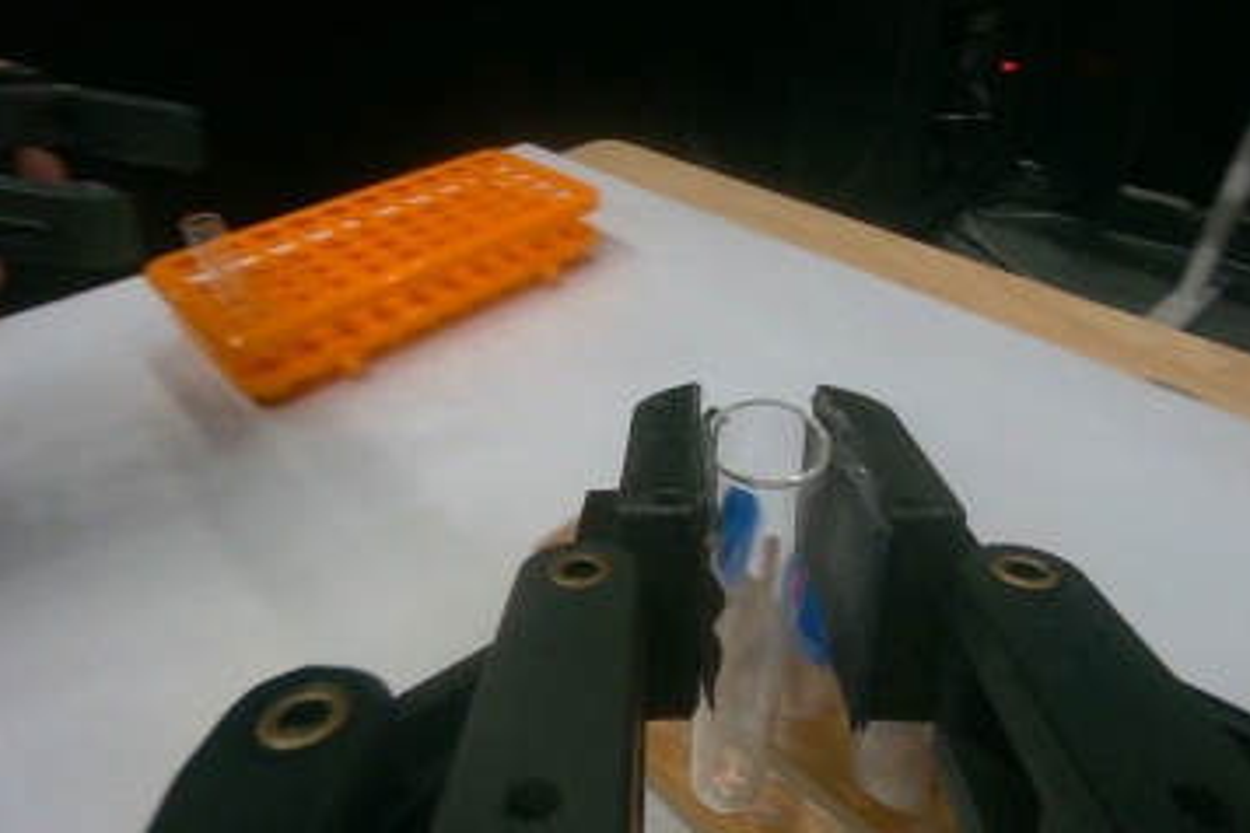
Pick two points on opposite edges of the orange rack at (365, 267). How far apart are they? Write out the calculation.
Real span ≈ 23.4 cm
Edge pixels: (195, 338), (592, 199)
Span in the image = √((592 − 195)² + (338 − 199)²) = 421 px
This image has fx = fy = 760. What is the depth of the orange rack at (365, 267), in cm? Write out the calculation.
Depth = focal length × real span ÷ span in the image = 760 × 23.4 ÷ 421 = 42.2 cm
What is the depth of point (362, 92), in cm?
115.5
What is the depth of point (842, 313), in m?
0.45
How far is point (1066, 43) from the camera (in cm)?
179.1
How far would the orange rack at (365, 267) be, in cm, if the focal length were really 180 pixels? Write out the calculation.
Depth = focal length × real span ÷ span in the image = 180 × 23.4 ÷ 421 = 10.0 cm
